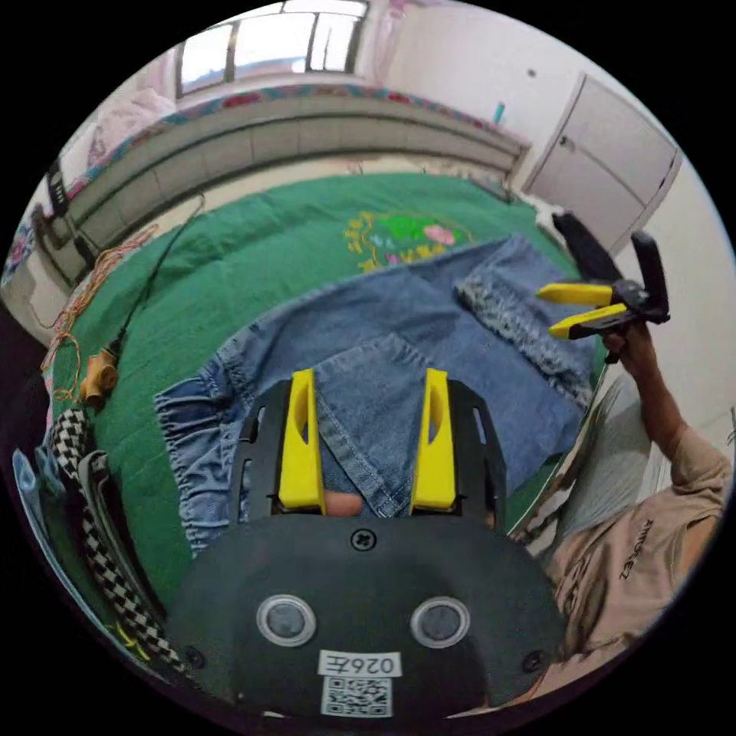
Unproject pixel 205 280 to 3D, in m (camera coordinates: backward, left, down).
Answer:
(-0.271, 0.267, -0.154)

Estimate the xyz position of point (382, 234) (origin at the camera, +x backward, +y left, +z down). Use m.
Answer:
(-0.350, -0.022, -0.259)

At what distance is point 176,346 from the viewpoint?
8.72 inches

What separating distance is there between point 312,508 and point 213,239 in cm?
46.9

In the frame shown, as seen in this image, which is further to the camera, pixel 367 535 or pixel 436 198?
pixel 436 198

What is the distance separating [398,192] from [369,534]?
629 mm

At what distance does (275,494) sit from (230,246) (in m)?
0.424

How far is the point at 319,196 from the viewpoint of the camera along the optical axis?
36.8 centimetres

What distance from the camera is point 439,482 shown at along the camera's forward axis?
67 mm

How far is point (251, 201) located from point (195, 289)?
0.857 ft

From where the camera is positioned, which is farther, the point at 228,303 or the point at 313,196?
the point at 313,196

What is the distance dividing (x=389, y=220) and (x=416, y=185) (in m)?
0.254

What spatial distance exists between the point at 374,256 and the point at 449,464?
33.9 centimetres

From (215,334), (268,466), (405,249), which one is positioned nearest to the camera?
(268,466)

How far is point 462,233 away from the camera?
0.397 m

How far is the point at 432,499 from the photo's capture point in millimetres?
63

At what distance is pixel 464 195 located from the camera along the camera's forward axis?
0.500 metres

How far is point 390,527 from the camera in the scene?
0.162ft

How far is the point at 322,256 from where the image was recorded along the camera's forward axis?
0.307 metres

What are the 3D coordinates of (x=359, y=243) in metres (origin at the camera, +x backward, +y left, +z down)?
(-0.332, 0.018, -0.227)

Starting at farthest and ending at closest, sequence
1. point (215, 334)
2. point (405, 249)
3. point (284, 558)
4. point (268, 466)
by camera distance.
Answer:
point (405, 249)
point (215, 334)
point (268, 466)
point (284, 558)

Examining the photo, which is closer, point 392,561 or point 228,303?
point 392,561

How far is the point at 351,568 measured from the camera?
0.040 m
